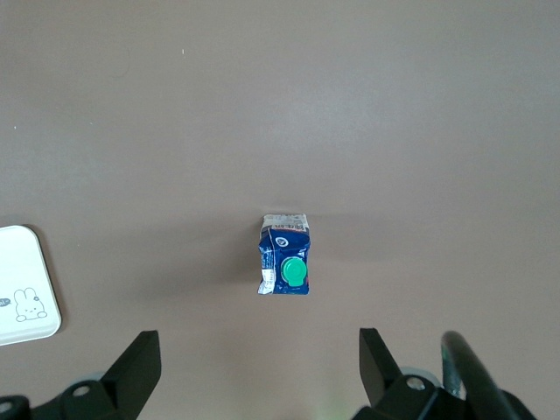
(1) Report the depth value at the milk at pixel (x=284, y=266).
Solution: ~42.2 cm.
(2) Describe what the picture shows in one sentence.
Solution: A small blue carton with a green cap sits on a plain greyish surface, with a white rounded object bearing a bunny-like drawing at the left and dark gripper fingers at the bottom edge.
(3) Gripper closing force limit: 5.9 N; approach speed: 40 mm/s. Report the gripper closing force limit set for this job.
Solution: 5.9 N
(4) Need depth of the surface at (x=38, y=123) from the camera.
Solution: ~59.1 cm.
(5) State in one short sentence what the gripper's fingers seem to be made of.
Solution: They seem to be made of hard plastic.
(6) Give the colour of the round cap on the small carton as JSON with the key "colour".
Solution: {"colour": "green"}
